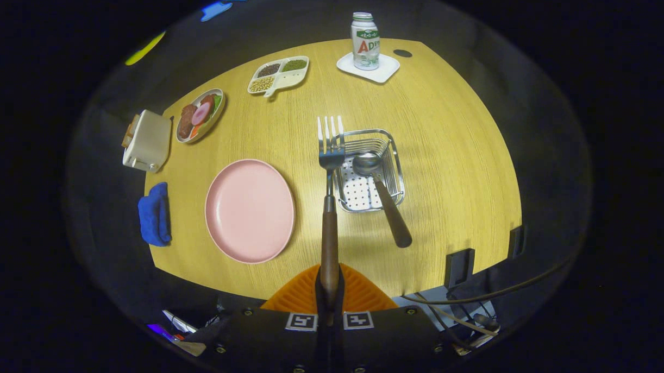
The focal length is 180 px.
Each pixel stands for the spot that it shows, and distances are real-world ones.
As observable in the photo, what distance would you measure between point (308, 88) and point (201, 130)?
29.0 centimetres

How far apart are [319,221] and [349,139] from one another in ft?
0.55

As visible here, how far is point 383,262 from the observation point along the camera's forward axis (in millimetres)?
239

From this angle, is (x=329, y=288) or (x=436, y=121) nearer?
(x=329, y=288)

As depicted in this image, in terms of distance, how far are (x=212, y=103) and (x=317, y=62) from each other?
0.32m

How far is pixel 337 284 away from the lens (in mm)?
98

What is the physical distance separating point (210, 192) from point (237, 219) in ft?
0.29

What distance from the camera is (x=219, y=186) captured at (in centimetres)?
30.4

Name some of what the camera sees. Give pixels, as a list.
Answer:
- wire cutlery holder [397, 176]

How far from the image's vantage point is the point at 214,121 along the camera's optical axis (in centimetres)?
34.8

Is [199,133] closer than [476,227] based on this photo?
No

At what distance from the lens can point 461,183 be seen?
9.70 inches

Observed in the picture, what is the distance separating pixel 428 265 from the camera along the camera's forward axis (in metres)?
0.22

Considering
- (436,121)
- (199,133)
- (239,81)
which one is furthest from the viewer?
(239,81)

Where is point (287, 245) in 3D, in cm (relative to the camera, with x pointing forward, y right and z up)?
(27.1, -7.4, -11.3)

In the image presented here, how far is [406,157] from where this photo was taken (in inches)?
10.74

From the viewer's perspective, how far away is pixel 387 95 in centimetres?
30.0

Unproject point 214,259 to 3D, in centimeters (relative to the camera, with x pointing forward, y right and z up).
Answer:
(28.6, -25.8, -18.0)
